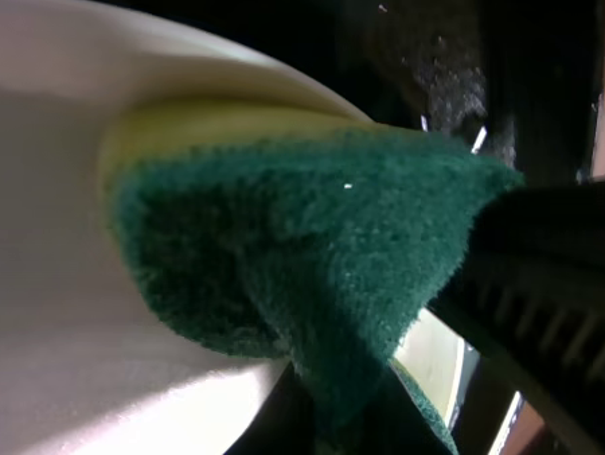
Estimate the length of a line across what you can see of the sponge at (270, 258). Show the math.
Real span ≈ 4.4 cm
Edges: (211, 348), (355, 129)
Apparent span = sqrt((355 - 211)^2 + (348 - 129)^2) = 262 px
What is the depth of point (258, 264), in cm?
6.4
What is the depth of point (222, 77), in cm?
7.3
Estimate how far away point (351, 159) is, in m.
0.061
